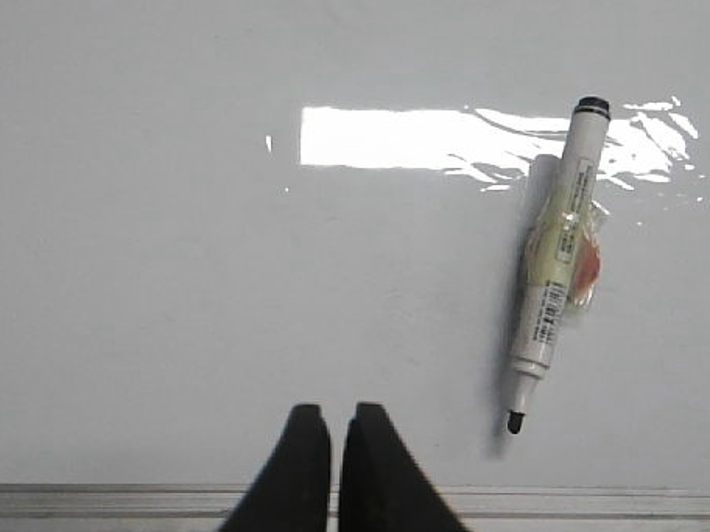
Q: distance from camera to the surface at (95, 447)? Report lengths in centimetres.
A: Approx. 27.1 centimetres
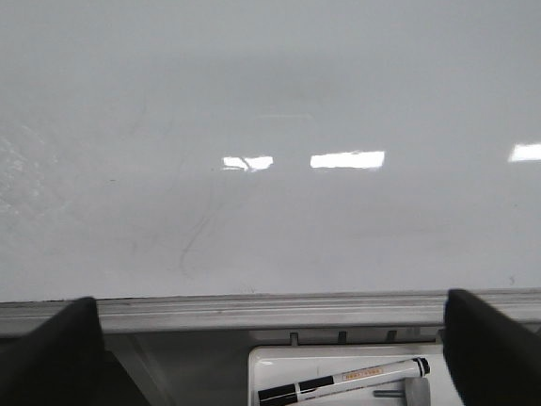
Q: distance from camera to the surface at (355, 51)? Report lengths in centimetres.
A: Approx. 23.7 centimetres
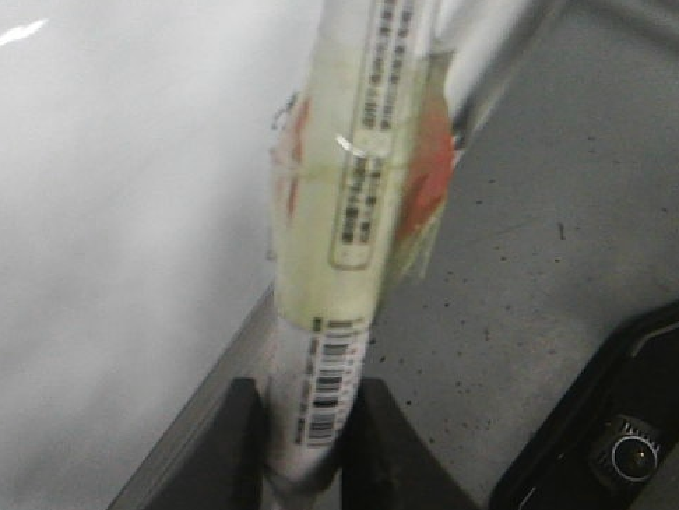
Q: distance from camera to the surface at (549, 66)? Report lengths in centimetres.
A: Approx. 106.4 centimetres
